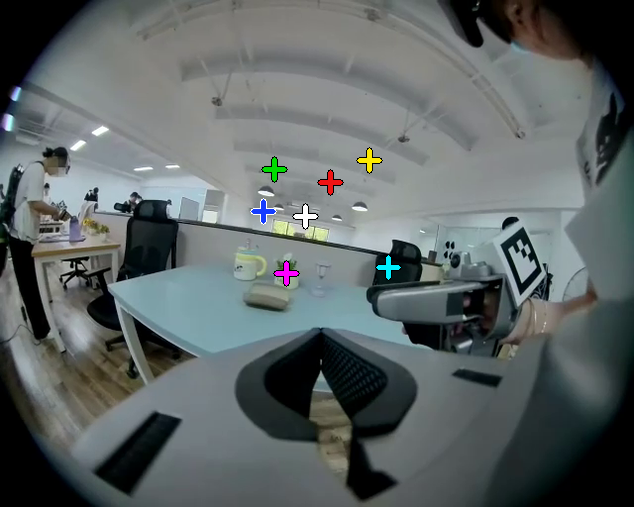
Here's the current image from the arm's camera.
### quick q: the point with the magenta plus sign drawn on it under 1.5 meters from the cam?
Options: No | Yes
Yes

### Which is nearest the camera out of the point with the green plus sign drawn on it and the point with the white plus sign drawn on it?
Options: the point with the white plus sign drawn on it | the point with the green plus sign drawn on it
the point with the green plus sign drawn on it

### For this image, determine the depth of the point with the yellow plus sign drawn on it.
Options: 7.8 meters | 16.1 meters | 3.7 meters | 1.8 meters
3.7 meters

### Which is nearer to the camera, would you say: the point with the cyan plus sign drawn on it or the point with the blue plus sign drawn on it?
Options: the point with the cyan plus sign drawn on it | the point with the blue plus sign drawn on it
the point with the cyan plus sign drawn on it

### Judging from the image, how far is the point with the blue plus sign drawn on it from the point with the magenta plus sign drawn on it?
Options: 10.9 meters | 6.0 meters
6.0 meters

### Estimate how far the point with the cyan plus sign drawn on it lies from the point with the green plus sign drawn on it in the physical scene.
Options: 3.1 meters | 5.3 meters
5.3 meters

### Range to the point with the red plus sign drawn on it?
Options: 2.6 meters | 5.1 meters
5.1 meters

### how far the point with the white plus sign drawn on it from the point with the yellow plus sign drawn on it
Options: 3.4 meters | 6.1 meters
3.4 meters

